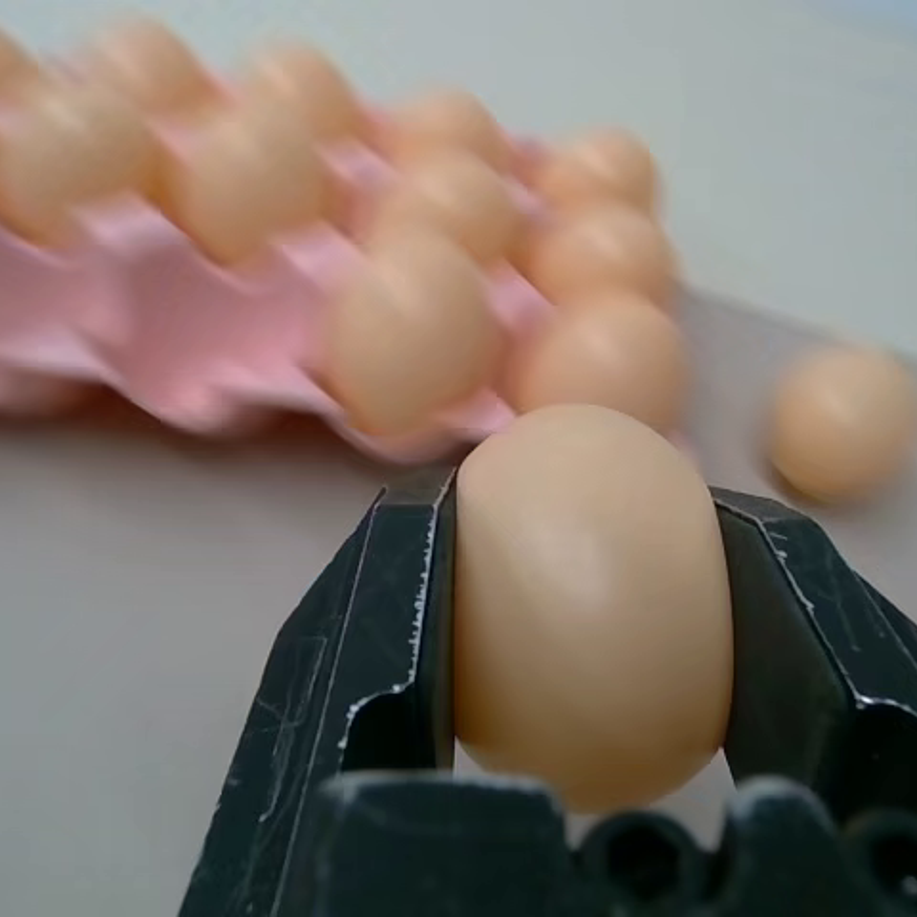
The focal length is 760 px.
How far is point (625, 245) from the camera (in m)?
0.203
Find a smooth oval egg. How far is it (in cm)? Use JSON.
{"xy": [593, 593], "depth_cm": 7.4}
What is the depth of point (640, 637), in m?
0.073
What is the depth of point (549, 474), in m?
0.081
